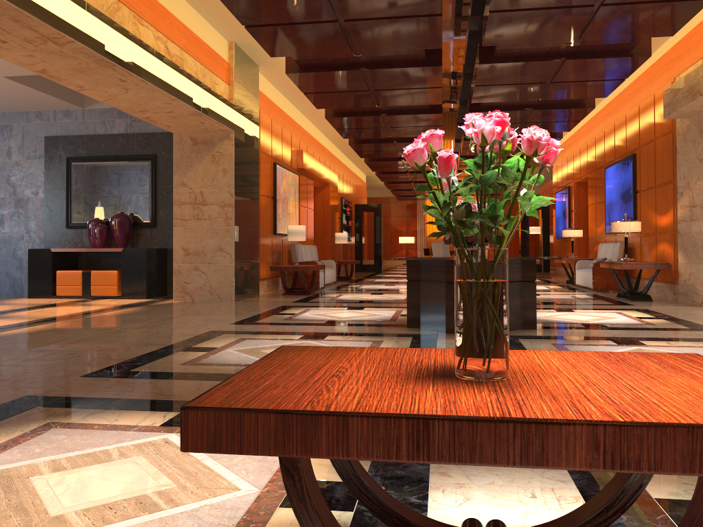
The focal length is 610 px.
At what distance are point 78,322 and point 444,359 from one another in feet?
20.9

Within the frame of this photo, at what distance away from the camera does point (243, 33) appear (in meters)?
9.41

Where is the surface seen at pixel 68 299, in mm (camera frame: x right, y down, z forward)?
(-4781, 1022, 10296)

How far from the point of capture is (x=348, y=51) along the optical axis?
7527 millimetres

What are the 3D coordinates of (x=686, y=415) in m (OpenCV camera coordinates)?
(0.57, 0.30, 1.04)

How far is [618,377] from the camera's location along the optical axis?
4.41 feet

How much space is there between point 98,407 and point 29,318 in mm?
4942

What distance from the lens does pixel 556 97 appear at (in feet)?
32.5

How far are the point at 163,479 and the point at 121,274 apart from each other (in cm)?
874

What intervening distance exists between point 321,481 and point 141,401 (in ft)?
5.07

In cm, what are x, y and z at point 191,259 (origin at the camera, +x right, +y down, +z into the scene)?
(-258, 33, 984)

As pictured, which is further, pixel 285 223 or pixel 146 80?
pixel 285 223

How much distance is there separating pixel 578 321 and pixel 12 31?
6.36m

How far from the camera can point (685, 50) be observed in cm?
904

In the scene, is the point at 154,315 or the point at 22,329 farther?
the point at 154,315

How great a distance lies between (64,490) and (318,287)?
9974 millimetres

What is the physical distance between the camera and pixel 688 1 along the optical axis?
6067mm

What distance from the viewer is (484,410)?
1080mm

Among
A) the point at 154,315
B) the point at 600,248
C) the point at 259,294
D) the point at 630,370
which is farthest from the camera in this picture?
the point at 600,248

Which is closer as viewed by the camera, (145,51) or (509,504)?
(509,504)

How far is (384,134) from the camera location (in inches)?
513

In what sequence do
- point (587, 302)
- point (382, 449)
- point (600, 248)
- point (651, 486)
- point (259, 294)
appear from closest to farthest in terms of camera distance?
1. point (382, 449)
2. point (651, 486)
3. point (587, 302)
4. point (259, 294)
5. point (600, 248)

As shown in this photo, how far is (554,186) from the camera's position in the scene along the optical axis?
1948cm
